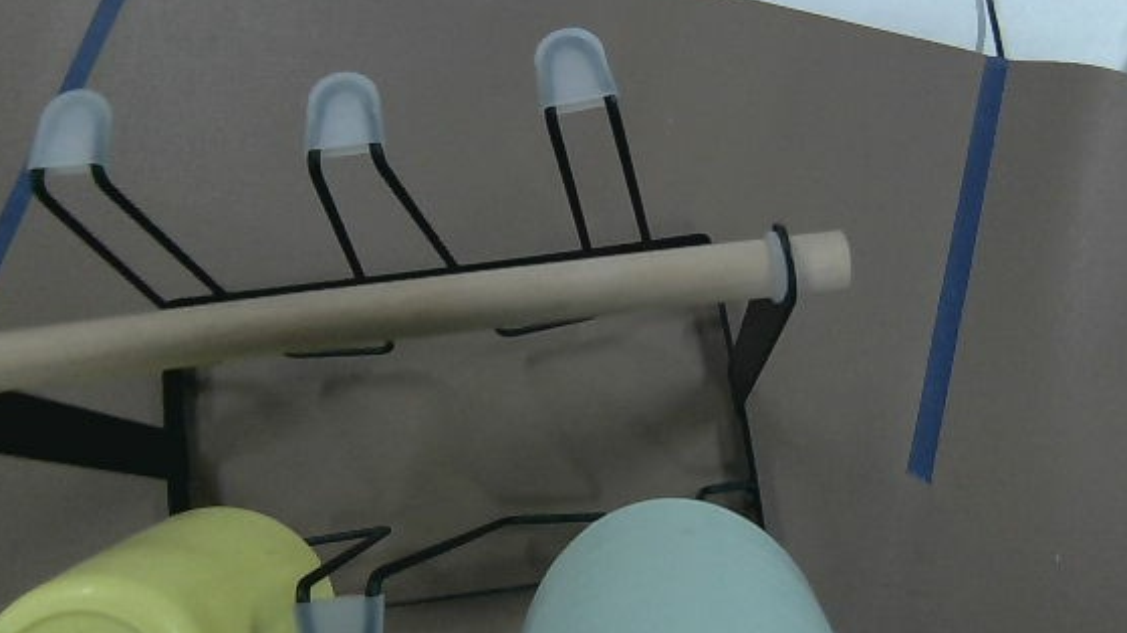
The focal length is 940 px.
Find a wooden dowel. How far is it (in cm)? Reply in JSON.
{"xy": [732, 271], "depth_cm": 21.2}
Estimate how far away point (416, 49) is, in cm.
42.8
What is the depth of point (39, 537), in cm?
37.5
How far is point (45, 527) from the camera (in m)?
0.376
